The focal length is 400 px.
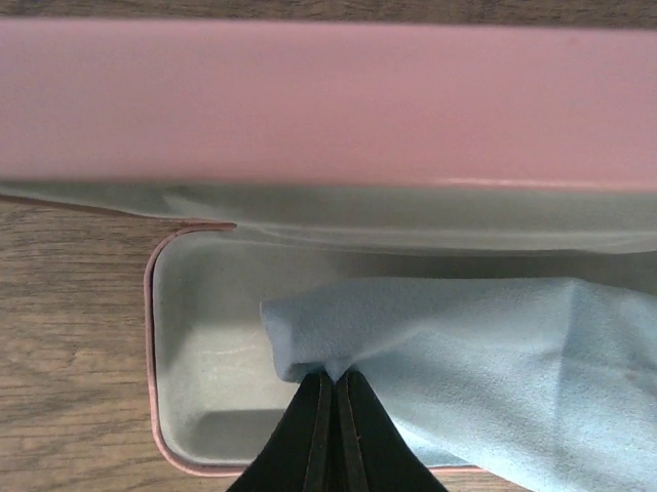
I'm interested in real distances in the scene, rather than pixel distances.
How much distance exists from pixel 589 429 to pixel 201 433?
103 millimetres

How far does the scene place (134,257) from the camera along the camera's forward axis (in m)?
0.12

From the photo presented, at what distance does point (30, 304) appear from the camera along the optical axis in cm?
11.9

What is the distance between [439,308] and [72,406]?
116mm

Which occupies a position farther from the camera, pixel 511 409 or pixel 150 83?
pixel 511 409

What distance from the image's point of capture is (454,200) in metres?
0.09

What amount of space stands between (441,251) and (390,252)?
1.4 centimetres

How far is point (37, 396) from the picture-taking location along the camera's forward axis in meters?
0.12

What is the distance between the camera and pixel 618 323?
0.10m

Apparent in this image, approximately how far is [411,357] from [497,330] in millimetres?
23

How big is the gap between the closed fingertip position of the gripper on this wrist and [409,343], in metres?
0.02

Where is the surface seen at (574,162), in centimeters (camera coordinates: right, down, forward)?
(2.0, -0.7, 3.3)

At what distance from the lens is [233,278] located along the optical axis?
0.12 meters

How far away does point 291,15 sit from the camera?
0.11m

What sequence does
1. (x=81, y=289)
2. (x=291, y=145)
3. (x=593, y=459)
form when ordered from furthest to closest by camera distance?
(x=81, y=289) > (x=593, y=459) > (x=291, y=145)

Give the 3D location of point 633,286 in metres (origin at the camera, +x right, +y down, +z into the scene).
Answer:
(0.086, 0.011, 0.113)

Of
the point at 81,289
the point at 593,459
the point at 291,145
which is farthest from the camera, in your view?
the point at 81,289

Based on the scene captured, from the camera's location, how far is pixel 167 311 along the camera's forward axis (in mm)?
108

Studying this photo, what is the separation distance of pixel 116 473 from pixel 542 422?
128 mm

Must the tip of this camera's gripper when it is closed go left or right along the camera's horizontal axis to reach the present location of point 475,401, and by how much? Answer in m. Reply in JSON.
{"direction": "right", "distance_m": 0.035}

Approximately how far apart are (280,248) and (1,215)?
8.2 centimetres

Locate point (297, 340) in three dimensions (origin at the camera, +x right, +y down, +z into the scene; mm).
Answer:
(-7, 19, 83)

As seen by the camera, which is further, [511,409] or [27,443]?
[27,443]

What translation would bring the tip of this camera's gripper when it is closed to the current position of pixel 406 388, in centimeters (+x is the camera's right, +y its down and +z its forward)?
(1.7, 0.0, 0.4)

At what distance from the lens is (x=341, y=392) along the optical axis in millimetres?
82

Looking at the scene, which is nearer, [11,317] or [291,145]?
[291,145]

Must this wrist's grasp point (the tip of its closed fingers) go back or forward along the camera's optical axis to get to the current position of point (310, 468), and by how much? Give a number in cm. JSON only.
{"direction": "back", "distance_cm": 3.8}
